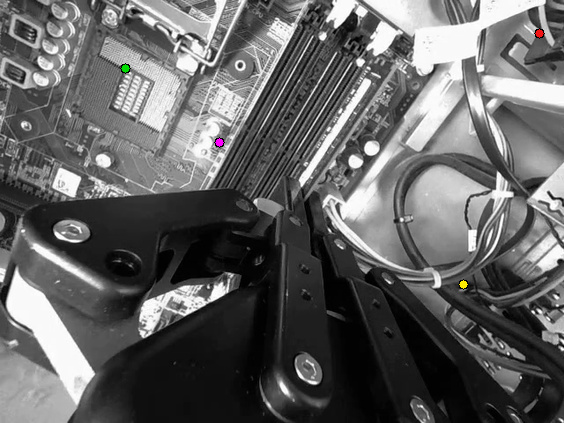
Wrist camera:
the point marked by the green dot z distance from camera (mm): 155
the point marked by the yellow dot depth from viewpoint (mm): 227
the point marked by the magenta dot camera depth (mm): 173
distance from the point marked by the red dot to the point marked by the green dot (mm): 182
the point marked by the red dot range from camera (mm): 149
